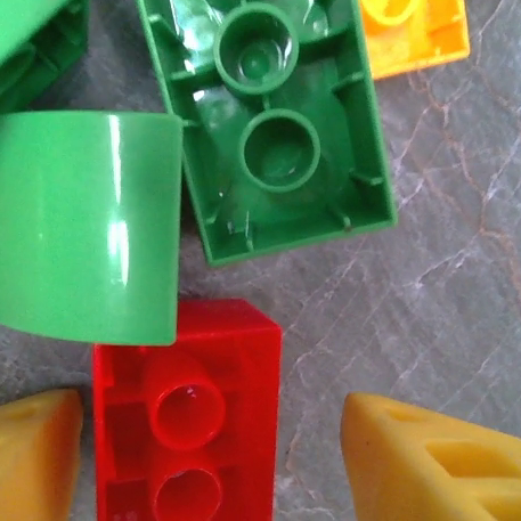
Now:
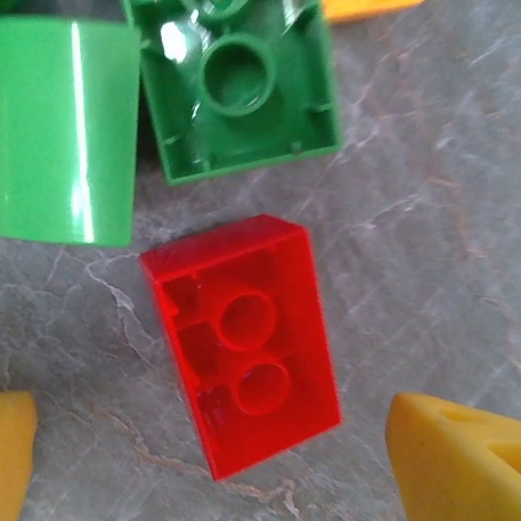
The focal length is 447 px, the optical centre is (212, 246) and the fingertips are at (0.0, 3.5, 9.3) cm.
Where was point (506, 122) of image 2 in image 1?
out of view
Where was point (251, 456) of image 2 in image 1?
out of view
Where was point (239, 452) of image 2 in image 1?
out of view
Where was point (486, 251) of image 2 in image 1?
out of view
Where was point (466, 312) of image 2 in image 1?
out of view
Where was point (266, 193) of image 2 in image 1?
[307, 257]
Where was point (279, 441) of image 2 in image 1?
out of view
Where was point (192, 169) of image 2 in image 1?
[232, 244]
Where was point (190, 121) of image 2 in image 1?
[230, 196]
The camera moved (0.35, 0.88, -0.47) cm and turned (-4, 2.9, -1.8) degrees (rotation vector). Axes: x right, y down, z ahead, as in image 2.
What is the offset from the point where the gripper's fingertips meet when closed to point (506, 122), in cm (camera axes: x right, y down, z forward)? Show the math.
Same point in image 1: out of view, so can't triangulate
Depth ≈ 12.8 cm
Right of the camera = (x - centre x) * depth / focal length = (506 - 212) * 12.8 / 447 = 8.4 cm
Down from the camera = (y - centre y) * depth / focal length = (122 - 246) * 12.8 / 447 = -3.6 cm
Offset = (right, down, depth) - fingertips = (8.4, -3.6, 12.8) - (0.0, 3.5, 9.3) = (8.4, -7.1, 3.5) cm
Would the fingertips close on that exact spot? no
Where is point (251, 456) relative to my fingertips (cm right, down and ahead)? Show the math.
Same point in image 1: out of view, so can't triangulate
Depth ≈ 9.5 cm
Right of the camera = (x - centre x) * depth / focal length = (251 - 212) * 9.5 / 447 = 0.8 cm
Down from the camera = (y - centre y) * depth / focal length = (456 - 246) * 9.5 / 447 = 4.5 cm
Offset = (right, down, depth) - fingertips = (0.8, 4.5, 9.5) - (0.0, 3.5, 9.3) = (0.8, 1.0, 0.2) cm
Would the fingertips close on that exact spot? yes
